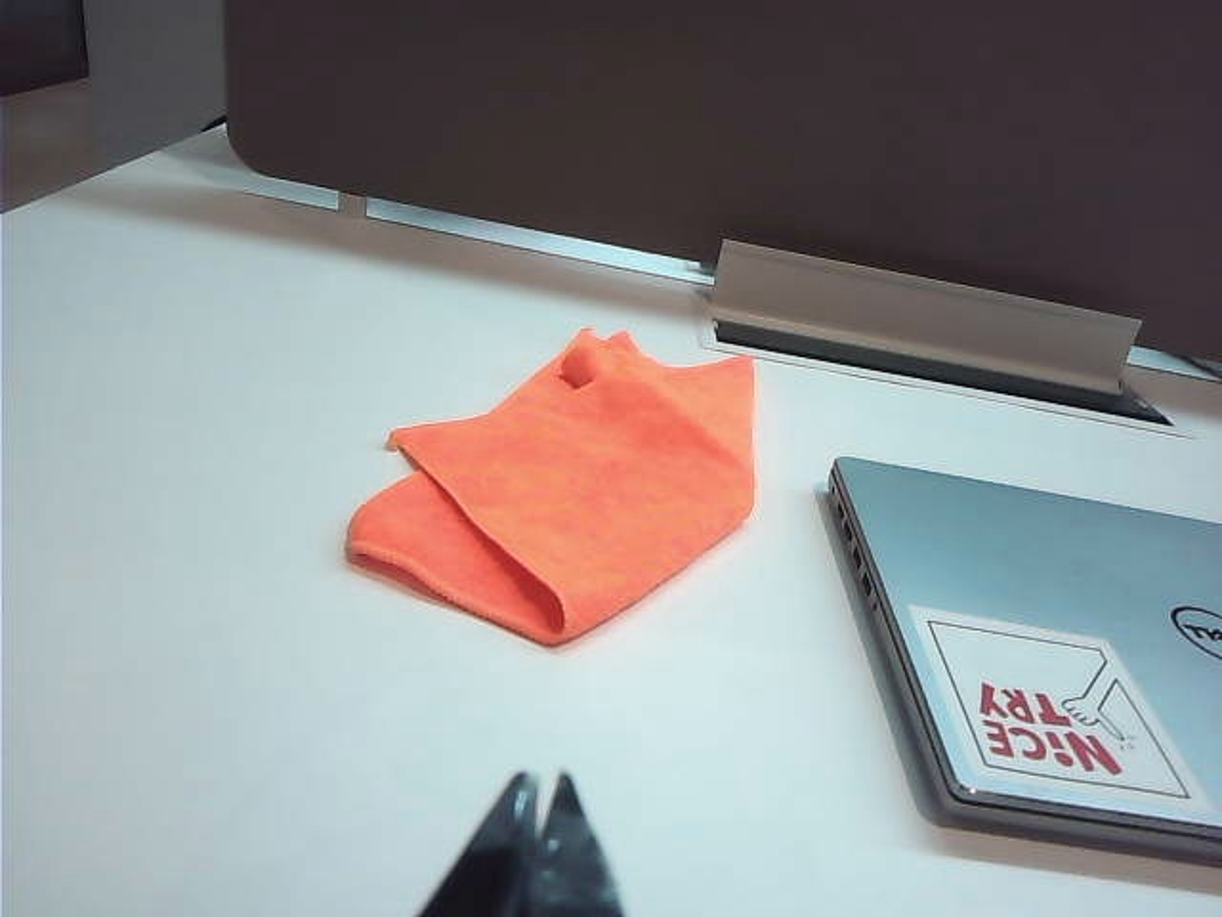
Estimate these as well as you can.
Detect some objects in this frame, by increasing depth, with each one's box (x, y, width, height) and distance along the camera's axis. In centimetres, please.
1. gray laptop: [831, 458, 391, 406]; 35.7 cm
2. orange cloth: [348, 331, 406, 313]; 40.1 cm

